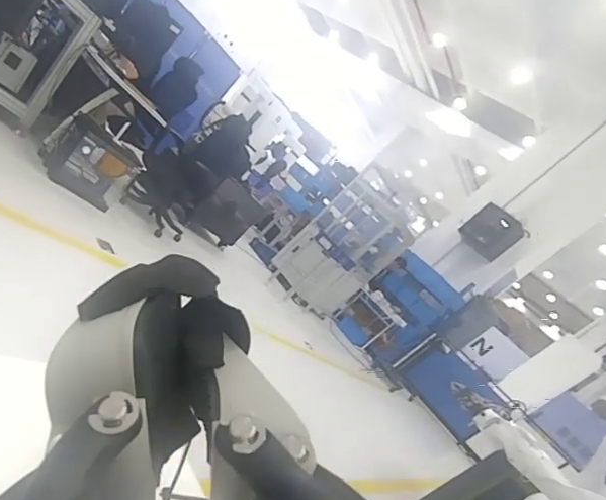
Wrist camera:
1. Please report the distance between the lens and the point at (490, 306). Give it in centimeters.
748.9 cm
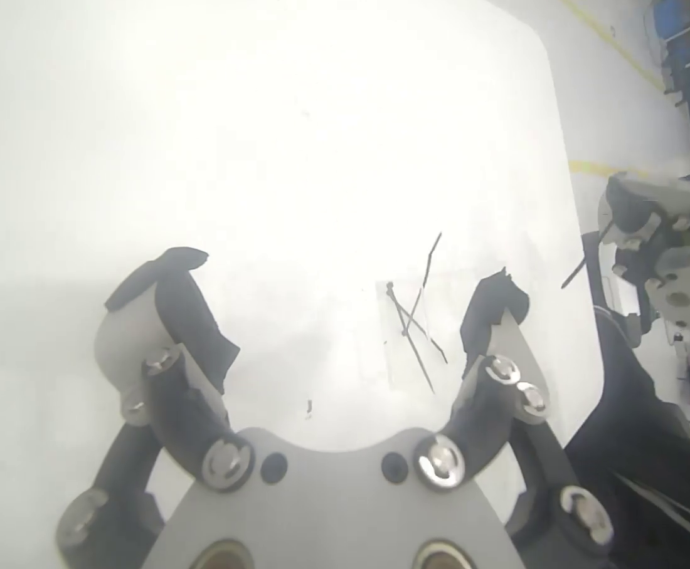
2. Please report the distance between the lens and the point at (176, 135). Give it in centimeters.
15.5 cm
